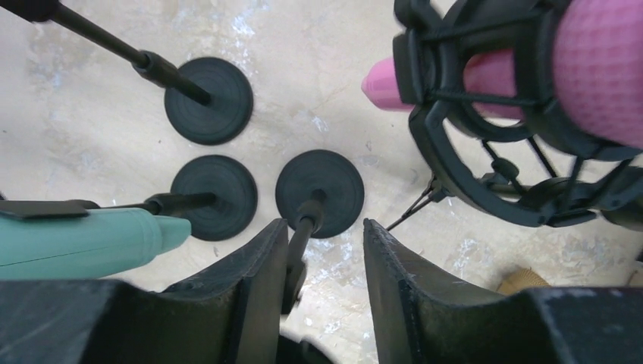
1. Need depth of the black shock mount at (454,151) from the camera. Answer in m. Roughly is fine. Use a full sentence.
The estimated depth of the black shock mount at (454,151) from the camera is 0.08 meters.
2. Need depth of the pink microphone at (599,61) from the camera. Answer in m. Roughly is fine. Use a full sentence.
The estimated depth of the pink microphone at (599,61) from the camera is 0.06 meters.
3. Need depth of the spot at (457,110) from the camera. Answer in m. Roughly is fine. Use a full sentence.
The estimated depth of the spot at (457,110) from the camera is 0.10 meters.
4. Need depth of the spot at (252,329) from the camera. Answer in m. Roughly is fine. Use a full sentence.
The estimated depth of the spot at (252,329) from the camera is 0.08 meters.
5. Need depth of the spot at (291,27) from the camera. Answer in m. Roughly is fine. Use a full sentence.
The estimated depth of the spot at (291,27) from the camera is 0.41 meters.
